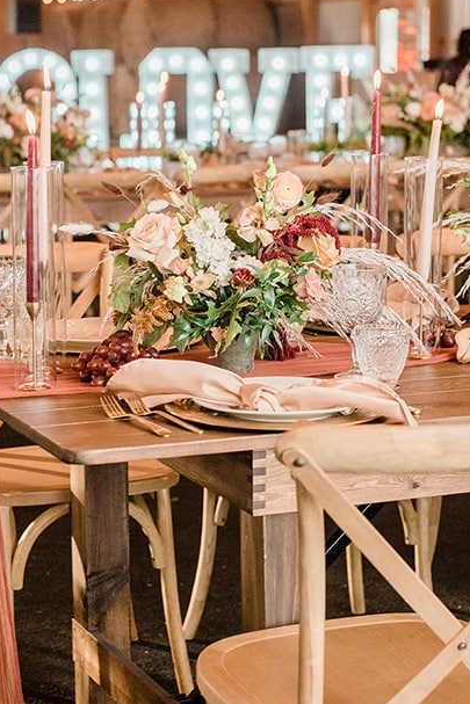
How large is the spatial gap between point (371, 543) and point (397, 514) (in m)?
2.63

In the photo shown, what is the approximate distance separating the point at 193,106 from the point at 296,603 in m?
8.44

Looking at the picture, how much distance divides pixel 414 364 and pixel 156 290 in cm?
53

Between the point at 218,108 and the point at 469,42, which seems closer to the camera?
the point at 218,108

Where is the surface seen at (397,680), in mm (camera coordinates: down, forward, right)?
(444, 2013, 220)

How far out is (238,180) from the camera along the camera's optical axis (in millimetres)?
6797

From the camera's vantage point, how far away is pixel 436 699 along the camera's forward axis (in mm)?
1974

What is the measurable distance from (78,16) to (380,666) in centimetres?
1694

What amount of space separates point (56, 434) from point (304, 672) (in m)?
0.54

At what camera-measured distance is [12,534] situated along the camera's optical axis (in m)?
3.05

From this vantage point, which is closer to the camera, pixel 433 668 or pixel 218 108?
pixel 433 668

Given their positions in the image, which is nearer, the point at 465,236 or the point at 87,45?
the point at 465,236

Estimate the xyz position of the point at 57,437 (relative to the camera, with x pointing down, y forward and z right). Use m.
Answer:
(0.12, 2.10, -0.25)

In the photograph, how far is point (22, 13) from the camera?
9.14m

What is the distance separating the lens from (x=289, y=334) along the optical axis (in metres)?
2.68

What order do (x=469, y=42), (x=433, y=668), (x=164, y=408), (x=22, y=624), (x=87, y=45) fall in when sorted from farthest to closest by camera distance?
(x=87, y=45) → (x=469, y=42) → (x=22, y=624) → (x=164, y=408) → (x=433, y=668)

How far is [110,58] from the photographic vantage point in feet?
36.9

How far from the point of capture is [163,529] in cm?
310

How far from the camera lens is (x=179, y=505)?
14.7ft

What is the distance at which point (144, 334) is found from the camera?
2.50m

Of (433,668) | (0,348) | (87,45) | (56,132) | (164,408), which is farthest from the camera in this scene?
(87,45)

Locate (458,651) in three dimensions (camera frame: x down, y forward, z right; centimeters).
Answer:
(37, 185, 28)

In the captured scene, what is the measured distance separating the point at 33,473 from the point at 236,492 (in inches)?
35.8
